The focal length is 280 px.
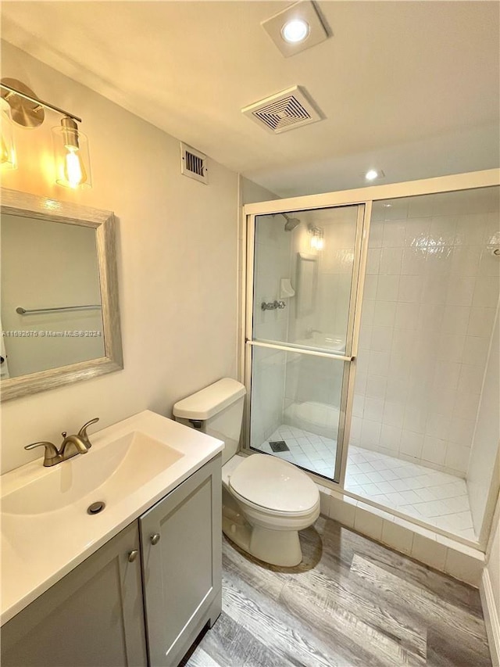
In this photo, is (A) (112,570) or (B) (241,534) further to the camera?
(B) (241,534)

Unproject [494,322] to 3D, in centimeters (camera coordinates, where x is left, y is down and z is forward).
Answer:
(-164, -7, 187)

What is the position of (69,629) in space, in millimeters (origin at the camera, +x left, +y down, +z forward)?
(455, 749, 708)

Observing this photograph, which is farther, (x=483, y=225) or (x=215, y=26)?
(x=483, y=225)

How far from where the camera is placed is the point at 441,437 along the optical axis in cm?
216

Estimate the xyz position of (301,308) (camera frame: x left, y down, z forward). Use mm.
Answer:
(-414, -202, 2264)

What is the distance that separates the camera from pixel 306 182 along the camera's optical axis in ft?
6.61

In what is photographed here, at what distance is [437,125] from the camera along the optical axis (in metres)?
1.26

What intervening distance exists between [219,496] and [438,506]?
5.06ft

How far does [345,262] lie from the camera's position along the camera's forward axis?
1874mm

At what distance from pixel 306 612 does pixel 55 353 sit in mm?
1595

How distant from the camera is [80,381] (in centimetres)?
110

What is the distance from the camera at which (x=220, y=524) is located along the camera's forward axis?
121 cm

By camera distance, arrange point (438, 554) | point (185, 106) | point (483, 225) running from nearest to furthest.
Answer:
point (185, 106)
point (438, 554)
point (483, 225)

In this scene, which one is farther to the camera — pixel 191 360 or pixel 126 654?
pixel 191 360

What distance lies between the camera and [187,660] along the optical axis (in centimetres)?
114

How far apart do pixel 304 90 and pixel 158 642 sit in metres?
2.05

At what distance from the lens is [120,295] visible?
4.03 ft

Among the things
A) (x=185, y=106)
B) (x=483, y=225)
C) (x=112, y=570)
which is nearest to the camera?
(x=112, y=570)

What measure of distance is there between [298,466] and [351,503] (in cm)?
43

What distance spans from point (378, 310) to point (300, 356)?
76 centimetres

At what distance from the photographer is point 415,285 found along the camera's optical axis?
2139 mm

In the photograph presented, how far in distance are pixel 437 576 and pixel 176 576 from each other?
4.63 feet
